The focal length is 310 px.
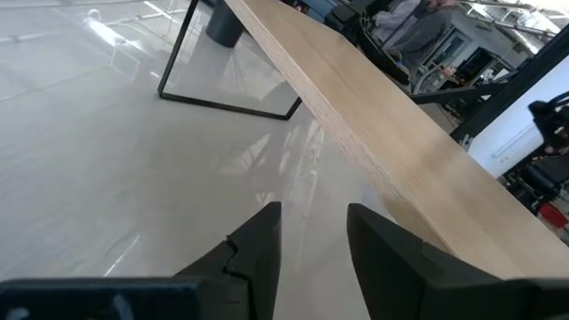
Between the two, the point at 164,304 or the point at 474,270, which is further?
the point at 474,270

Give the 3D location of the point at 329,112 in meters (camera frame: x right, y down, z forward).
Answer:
(0.025, -0.026, 0.168)

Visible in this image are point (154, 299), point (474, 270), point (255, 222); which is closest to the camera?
point (154, 299)

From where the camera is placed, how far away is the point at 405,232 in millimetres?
78

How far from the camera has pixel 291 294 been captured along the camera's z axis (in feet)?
0.79

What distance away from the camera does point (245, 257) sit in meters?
0.07

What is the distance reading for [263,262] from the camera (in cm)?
7.0

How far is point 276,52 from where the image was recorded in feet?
0.67

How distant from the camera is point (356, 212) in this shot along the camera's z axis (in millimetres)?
97

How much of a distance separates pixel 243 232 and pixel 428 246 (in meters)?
0.05

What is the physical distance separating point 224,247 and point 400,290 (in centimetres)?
4.1

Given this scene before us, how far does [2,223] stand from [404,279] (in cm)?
22.2

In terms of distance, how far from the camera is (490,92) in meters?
0.67

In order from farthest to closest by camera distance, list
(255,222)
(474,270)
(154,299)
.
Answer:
(255,222), (474,270), (154,299)

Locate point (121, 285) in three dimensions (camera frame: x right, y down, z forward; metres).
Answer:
(-0.019, 0.015, 0.035)

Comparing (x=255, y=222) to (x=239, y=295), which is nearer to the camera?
(x=239, y=295)

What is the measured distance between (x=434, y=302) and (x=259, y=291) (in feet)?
0.12

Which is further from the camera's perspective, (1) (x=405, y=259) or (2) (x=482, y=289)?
(1) (x=405, y=259)

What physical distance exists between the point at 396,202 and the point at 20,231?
212mm

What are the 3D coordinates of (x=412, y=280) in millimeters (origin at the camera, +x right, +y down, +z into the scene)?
(26, 24, 61)

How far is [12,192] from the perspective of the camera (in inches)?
7.61

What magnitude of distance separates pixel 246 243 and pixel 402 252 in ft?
0.12

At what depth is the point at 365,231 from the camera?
0.09 m
